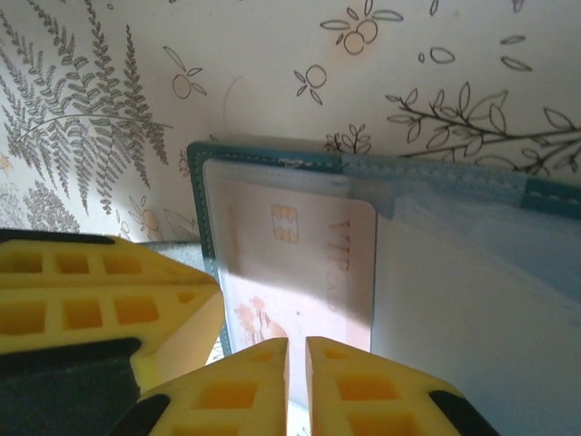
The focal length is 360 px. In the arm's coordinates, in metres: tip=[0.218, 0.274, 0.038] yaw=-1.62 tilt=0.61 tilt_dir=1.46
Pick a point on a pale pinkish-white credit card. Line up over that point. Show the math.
Pale pinkish-white credit card: at (295, 252)
Going straight down, the gripper lands at: (337, 309)
Offset right in the picture ≈ -0.015 m
Offset up in the picture ≈ 0.016 m
Picture right, in the arm's axes = (cos(yaw), sin(yaw)) = (cos(-1.62), sin(-1.62)) = (-0.049, -0.999)
Picture up, in the arm's axes = (-sin(yaw), cos(yaw)) = (0.999, -0.049)
Move = offset right · picture right + offset up · picture up = -0.015 · (-0.049, -0.999) + 0.016 · (0.999, -0.049) = (0.017, 0.014) m
New position = tip + move = (0.218, 0.274) + (0.017, 0.014) = (0.235, 0.288) m
Distance to move = √(0.017² + 0.014²) = 0.022 m
Lined up already (within 0.02 m)? 0.022 ≥ 0.02, so no
